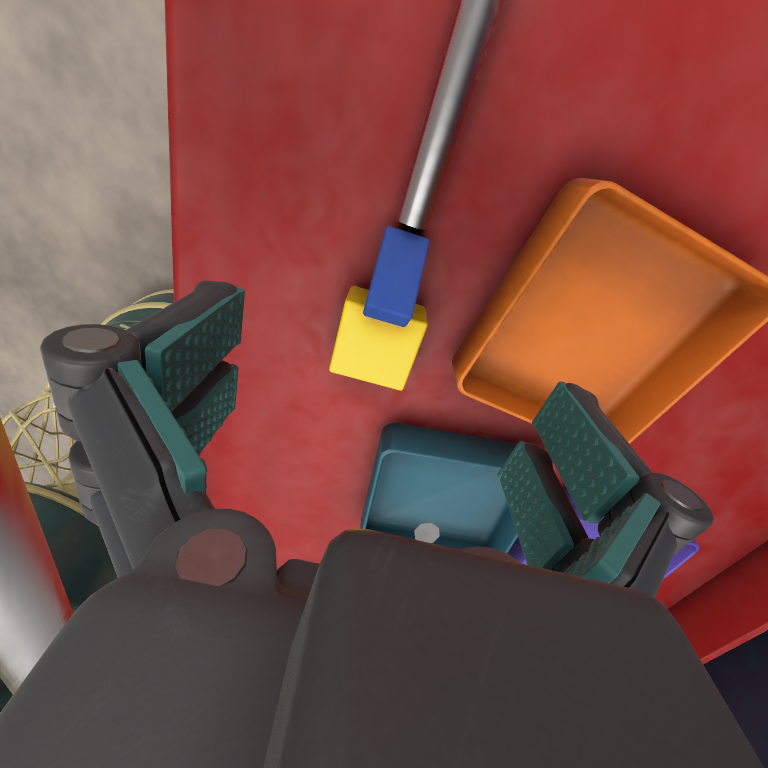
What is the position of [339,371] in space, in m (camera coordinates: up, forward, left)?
(0.008, 0.228, 0.028)

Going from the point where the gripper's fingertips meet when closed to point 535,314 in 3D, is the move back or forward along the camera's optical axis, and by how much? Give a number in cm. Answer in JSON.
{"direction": "forward", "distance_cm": 9.4}

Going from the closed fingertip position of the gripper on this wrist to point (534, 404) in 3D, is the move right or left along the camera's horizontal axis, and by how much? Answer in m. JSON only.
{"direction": "right", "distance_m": 0.107}

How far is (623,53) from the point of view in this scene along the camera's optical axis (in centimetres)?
16.5

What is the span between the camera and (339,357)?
0.222 metres

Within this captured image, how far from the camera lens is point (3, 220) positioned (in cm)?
101.5

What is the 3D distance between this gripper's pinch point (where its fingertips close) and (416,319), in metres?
0.085

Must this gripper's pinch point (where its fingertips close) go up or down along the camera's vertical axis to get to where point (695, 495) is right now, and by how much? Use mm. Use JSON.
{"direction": "down", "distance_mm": 24}

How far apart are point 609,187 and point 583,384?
0.135 meters

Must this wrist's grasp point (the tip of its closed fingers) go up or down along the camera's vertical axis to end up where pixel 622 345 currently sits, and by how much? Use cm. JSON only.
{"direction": "up", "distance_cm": 3.0}

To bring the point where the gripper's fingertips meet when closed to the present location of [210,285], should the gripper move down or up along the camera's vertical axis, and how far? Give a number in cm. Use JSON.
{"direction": "up", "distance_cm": 3.4}

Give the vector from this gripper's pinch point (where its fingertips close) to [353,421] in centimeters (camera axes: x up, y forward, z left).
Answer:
(-2.6, 15.1, 2.6)

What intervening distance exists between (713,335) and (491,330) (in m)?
0.137

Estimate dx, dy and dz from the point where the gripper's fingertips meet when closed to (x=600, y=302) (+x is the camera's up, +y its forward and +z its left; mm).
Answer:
(55, 88, -134)

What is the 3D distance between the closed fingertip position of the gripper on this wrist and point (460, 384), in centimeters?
9.9

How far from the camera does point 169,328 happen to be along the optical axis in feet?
0.284

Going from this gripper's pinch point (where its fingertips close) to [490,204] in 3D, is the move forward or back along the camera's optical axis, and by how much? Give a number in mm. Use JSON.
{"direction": "forward", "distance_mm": 64}

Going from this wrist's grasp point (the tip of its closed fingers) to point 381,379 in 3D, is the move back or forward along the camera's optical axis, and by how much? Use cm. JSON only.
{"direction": "forward", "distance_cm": 9.4}

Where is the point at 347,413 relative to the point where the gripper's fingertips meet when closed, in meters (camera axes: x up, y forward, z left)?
(-0.019, 0.147, 0.031)

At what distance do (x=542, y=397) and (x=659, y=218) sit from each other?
0.129 m
